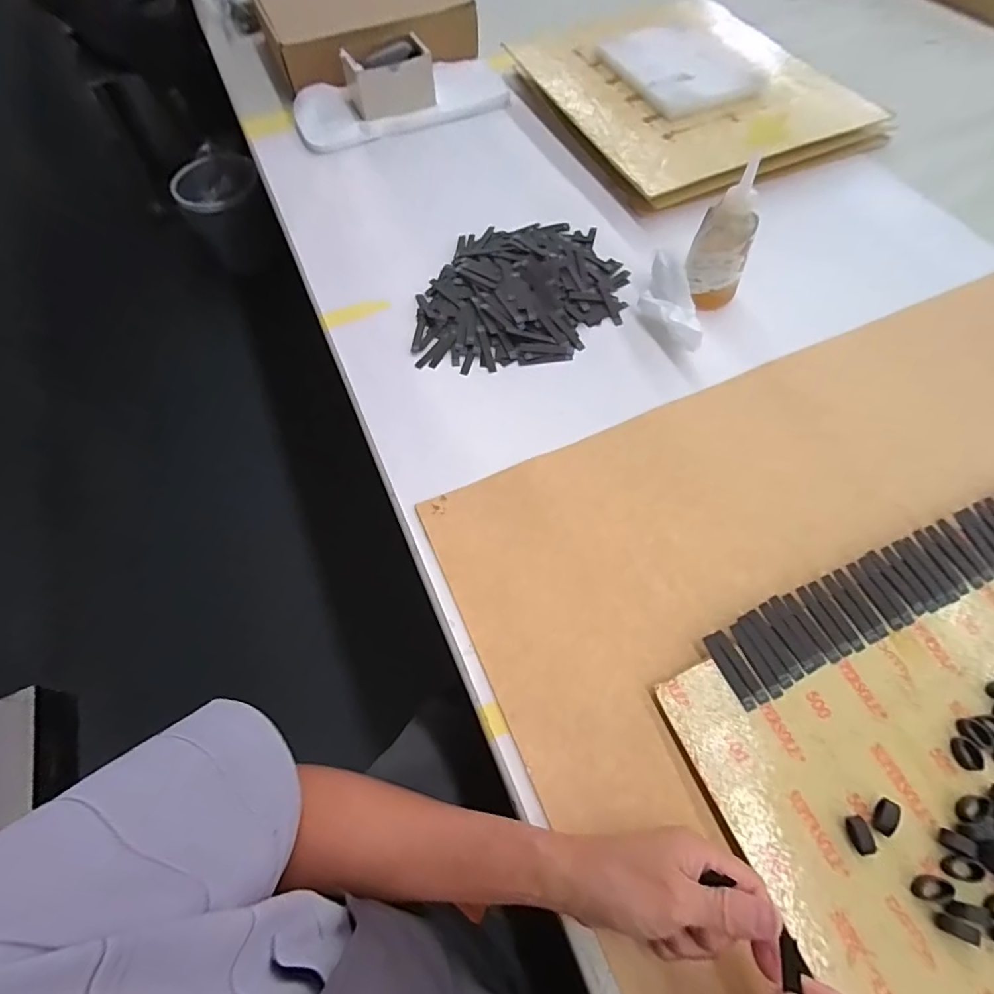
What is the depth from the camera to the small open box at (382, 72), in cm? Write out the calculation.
Opposite edges: (346, 88), (433, 69)
True size parallel to the image plane ≈ 13.6 cm
Apparent size = √((433 - 346)² + (88 - 69)²) = 89 px
Focal length ≈ 520 px
Distance from the camera = focal length · true size / apparent size = 520 · 13.6 / 89 = 79.5 cm
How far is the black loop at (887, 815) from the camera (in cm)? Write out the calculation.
Opposite edges: (894, 802), (878, 832)
True size parallel to the image plane ≈ 2.3 cm
Apparent size = √((894 - 878)² + (832 - 802)²) = 34 px
Distance from the camera = focal length · true size / apparent size = 520 · 2.3 / 34 = 35.2 cm
